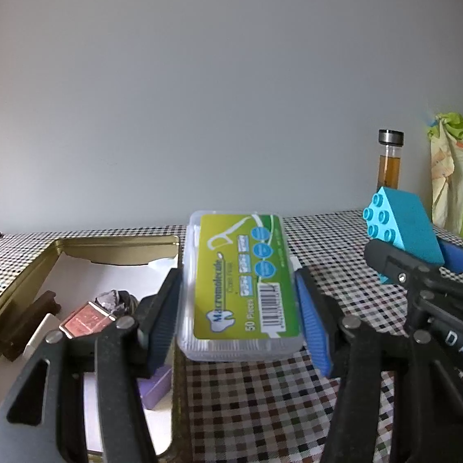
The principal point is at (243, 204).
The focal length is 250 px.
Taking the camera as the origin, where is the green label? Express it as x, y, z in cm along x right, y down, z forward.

0.3, 3.2, 10.5

